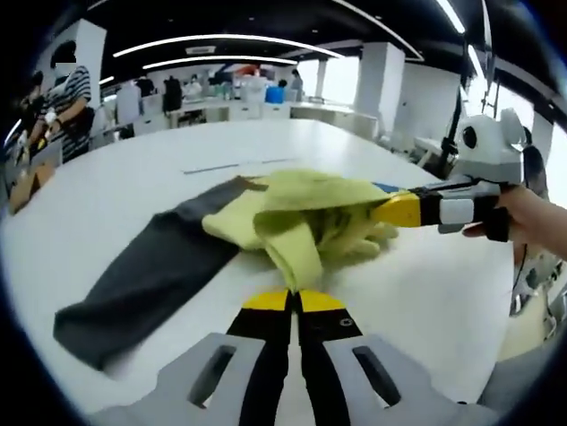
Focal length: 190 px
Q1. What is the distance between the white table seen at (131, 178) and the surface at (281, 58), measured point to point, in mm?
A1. Roughly 6603 mm in a straight line.

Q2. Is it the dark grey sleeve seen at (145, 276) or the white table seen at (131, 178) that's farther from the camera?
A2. The white table, I'd say.

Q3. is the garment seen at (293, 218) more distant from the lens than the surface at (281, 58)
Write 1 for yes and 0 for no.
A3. 0

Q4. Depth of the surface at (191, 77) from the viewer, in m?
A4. It's roughly 4.080 m from the lens.

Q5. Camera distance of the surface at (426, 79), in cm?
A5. I'd say 243.4 cm.

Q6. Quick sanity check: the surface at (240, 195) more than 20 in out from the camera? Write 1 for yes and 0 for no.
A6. 0

